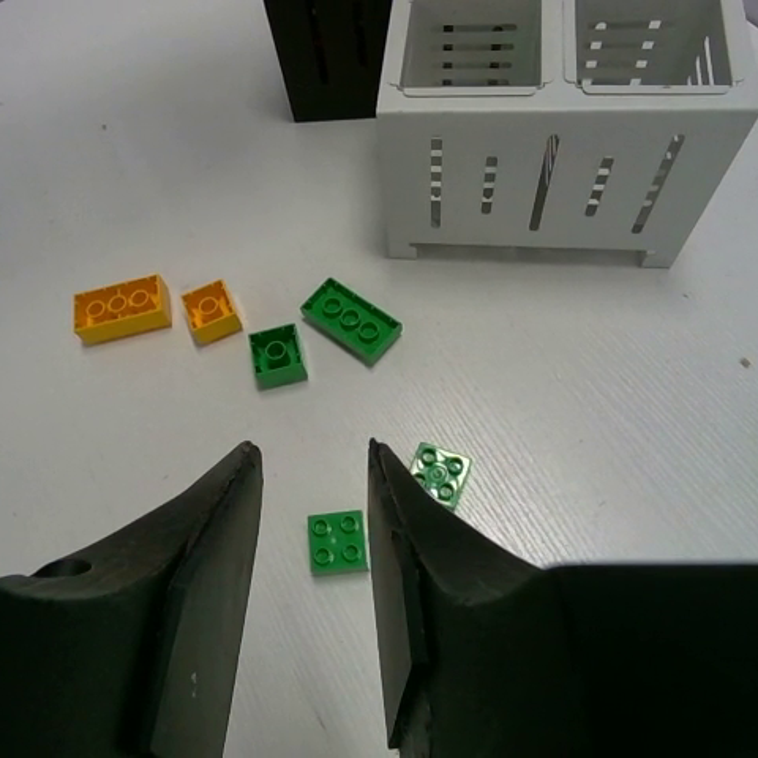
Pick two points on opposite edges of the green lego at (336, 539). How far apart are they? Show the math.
Real size ≈ 3.4 cm
Edges: (334, 513), (339, 574)
Apparent size = √((339 − 334)² + (574 − 513)²) = 61 px
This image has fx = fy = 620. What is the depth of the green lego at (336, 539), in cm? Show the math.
Depth = focal length × real size / apparent size = 620 × 3.4 / 61 = 34.6 cm
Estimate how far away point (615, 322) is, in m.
0.40
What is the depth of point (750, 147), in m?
0.44
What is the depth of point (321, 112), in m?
0.50
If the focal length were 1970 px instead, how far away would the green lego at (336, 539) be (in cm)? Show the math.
Depth = focal length × real size / apparent size = 1970 × 3.4 / 61 = 109.8 cm
